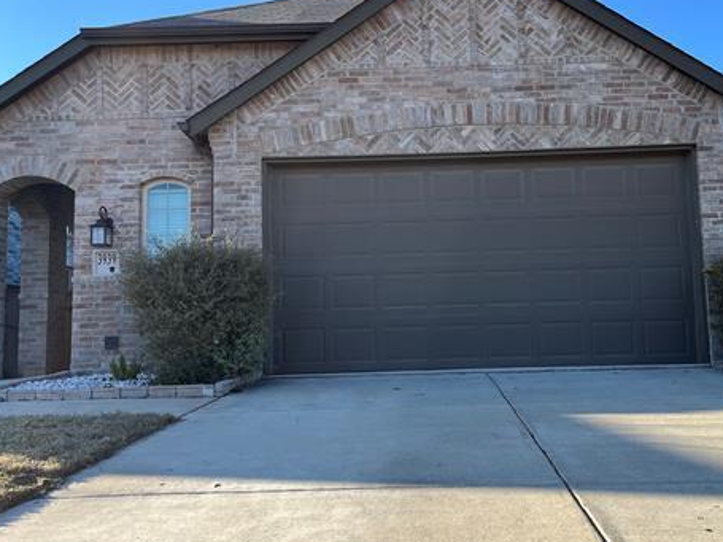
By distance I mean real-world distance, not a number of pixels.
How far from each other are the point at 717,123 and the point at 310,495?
802cm

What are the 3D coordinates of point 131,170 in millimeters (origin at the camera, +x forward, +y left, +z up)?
(10431, 3409, 1494)

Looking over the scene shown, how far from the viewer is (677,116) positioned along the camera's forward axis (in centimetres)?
903

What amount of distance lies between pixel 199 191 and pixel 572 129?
546 centimetres

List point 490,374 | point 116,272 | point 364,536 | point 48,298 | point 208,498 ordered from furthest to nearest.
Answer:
point 48,298 > point 116,272 > point 490,374 > point 208,498 > point 364,536

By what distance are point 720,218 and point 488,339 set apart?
352 cm

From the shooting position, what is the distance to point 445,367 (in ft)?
30.2

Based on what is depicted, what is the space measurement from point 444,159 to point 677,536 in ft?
23.0

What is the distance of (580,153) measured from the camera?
30.1 ft

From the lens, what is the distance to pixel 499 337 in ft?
30.0

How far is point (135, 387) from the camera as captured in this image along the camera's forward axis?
8.04 m

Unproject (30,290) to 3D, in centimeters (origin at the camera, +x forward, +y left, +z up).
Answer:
(1226, 567, -32)

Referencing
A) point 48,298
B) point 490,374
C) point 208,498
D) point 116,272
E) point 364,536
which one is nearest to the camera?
point 364,536

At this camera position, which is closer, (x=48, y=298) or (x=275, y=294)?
(x=275, y=294)

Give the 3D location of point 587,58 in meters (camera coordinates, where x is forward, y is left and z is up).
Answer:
(9.25, -3.14, 2.97)

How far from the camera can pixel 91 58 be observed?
1077 cm

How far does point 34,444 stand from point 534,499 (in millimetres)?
3552

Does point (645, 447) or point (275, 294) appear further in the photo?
point (275, 294)

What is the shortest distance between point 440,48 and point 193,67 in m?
3.95

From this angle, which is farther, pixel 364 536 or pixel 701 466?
pixel 701 466

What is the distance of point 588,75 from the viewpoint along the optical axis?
30.3ft

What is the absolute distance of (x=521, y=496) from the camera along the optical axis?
3490 mm

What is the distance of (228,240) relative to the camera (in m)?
8.50
